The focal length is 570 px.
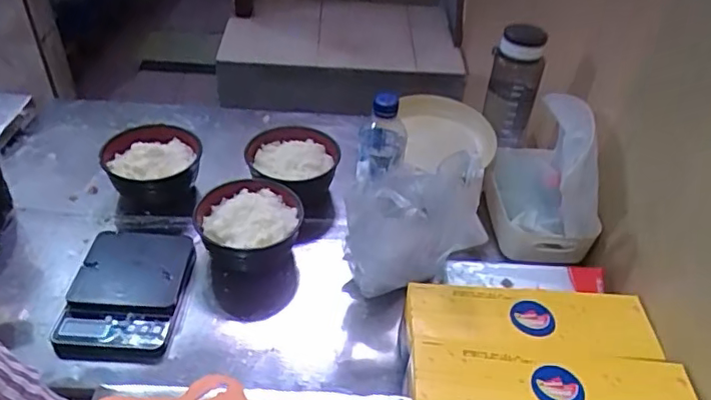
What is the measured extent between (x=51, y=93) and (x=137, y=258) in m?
1.23

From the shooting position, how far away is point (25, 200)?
0.84 metres

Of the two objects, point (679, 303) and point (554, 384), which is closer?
point (554, 384)

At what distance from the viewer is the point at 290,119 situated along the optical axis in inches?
41.53

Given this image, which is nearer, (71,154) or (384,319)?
(384,319)

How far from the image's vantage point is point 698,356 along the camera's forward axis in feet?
1.94

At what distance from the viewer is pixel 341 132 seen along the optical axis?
104.3cm

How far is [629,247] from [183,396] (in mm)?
577

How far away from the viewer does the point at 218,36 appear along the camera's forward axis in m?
2.24

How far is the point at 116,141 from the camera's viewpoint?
85.9cm

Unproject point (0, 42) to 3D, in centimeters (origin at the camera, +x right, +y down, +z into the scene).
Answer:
(-102.4, -45.5, 164.9)

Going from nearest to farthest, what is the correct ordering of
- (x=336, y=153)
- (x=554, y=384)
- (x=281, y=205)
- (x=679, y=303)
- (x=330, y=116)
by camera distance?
(x=554, y=384)
(x=679, y=303)
(x=281, y=205)
(x=336, y=153)
(x=330, y=116)

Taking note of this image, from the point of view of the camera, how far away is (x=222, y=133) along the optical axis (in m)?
1.00

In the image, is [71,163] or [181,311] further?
[71,163]

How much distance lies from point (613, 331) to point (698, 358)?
0.08 m

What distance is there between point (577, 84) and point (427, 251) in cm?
43.0

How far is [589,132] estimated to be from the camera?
79.5 centimetres

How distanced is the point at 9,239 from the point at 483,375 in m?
0.67

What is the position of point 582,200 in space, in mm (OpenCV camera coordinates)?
(303, 1, 763)

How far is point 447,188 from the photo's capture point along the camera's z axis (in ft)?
2.33

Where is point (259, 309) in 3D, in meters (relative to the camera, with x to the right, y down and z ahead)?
(-0.120, 0.138, 0.717)

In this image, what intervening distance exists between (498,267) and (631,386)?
23.4cm

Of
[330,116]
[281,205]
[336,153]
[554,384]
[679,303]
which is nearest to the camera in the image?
[554,384]
